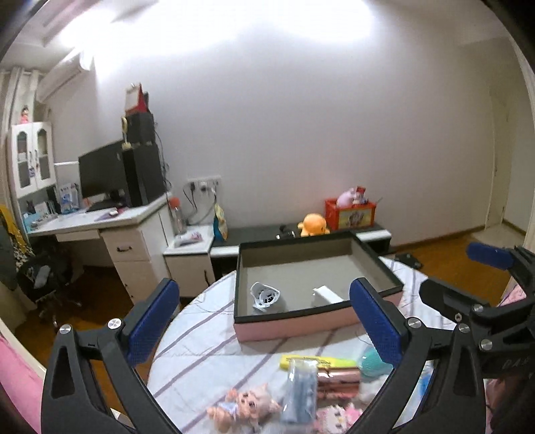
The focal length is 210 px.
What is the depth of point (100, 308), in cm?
118.0
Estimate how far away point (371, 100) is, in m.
1.220
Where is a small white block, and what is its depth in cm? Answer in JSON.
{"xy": [329, 294], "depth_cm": 30.9}
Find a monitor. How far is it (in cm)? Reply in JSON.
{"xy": [104, 174], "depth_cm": 115.9}
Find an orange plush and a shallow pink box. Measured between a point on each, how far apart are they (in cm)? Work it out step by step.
Orange plush: pixel (313, 225), depth ≈ 122.2 cm
Shallow pink box: pixel (294, 326), depth ≈ 27.2 cm
Offset in the image plane ≈ 28.5 cm
Depth offset = 122.2 - 27.2 = 95.0 cm
Straight-line distance = √(offset in the image plane² + depth offset²) = √(28.5² + 95.0²) = 99.2 cm
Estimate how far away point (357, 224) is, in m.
1.315
